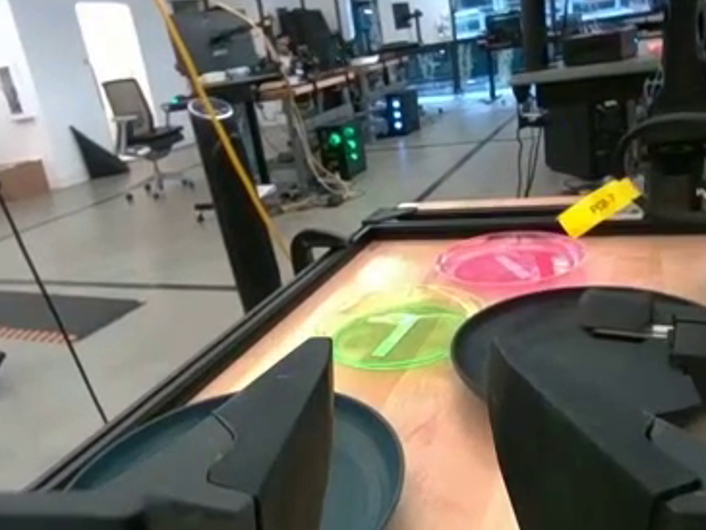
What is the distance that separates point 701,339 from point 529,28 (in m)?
1.059

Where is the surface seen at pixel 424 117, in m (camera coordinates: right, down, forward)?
(0.722, -1.488, 6.305)

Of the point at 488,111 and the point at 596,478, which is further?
the point at 488,111

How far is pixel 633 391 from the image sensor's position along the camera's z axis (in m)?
0.414

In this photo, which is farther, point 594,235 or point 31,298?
point 31,298

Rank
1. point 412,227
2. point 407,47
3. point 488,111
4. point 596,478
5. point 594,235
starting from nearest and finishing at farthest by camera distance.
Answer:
point 596,478
point 594,235
point 412,227
point 407,47
point 488,111

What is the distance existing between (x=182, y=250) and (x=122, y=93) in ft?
8.840

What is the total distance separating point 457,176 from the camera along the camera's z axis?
15.072 ft

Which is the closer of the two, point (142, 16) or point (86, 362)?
point (86, 362)

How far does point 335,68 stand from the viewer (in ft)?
17.915

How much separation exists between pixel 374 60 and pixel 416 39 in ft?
1.642

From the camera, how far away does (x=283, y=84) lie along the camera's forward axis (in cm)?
466.5

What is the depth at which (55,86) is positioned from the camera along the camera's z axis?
20.228ft

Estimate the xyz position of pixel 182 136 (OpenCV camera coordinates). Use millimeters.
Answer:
(-1624, -1230, 6005)

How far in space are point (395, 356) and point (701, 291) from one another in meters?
0.275

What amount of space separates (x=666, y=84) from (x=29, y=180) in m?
6.645

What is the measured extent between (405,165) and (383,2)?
5.484 feet

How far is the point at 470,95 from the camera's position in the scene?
19.939 feet

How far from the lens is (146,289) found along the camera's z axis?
3527 mm

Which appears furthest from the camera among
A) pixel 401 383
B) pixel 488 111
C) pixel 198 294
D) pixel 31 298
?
pixel 488 111

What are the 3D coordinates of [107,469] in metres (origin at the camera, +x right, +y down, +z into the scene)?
(-0.150, 0.125, 0.384)

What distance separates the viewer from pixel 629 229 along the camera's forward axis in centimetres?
69.7

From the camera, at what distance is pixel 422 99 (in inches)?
243.36
